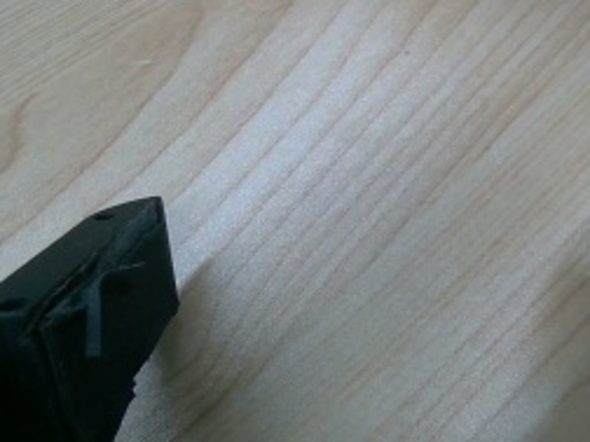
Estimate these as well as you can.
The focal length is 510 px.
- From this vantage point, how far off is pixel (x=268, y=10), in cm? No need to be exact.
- 13 cm
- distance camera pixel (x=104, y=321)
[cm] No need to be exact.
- 7 cm
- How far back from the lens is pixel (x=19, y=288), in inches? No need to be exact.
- 3 in
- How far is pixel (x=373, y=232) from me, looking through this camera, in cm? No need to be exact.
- 10 cm
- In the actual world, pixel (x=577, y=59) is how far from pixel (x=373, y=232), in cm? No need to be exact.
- 7 cm
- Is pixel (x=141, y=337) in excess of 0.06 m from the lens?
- yes
